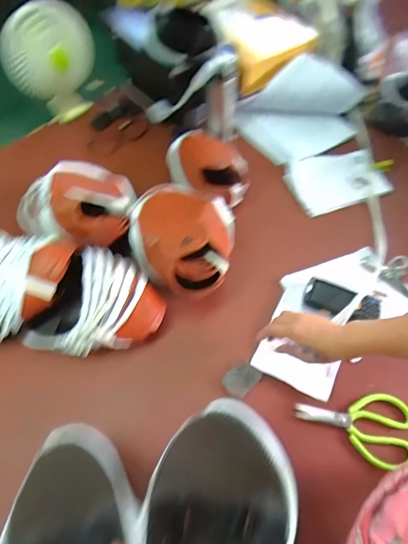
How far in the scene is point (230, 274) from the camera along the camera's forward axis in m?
0.779

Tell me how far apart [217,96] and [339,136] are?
394 mm

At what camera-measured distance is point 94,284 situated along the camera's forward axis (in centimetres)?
65.6

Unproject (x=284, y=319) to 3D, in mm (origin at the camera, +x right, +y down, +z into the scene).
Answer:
(137, 81, 597)

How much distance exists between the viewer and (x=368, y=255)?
0.779 m

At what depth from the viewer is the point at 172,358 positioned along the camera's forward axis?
71.5cm

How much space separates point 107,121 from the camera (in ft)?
3.332

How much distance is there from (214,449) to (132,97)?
1.150 m

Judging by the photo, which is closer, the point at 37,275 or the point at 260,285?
the point at 37,275

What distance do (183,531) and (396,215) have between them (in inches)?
31.45

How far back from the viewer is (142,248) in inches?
27.56

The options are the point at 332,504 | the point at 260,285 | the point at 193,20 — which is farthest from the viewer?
the point at 193,20

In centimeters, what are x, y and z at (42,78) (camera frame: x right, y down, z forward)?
(-42.8, -51.3, 92.9)

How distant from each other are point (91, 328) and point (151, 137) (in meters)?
0.720

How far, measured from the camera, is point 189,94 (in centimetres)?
90.9

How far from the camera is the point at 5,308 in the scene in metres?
0.646

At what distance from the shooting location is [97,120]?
1008mm

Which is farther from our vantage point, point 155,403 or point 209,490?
point 155,403

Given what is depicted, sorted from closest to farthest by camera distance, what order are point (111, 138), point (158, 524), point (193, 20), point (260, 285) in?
point (158, 524)
point (260, 285)
point (193, 20)
point (111, 138)

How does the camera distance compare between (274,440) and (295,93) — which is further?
(295,93)

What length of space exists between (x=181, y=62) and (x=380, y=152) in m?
0.686

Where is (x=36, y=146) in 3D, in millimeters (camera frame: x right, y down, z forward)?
(-469, -350, 980)

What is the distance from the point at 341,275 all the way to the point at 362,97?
66.0 centimetres
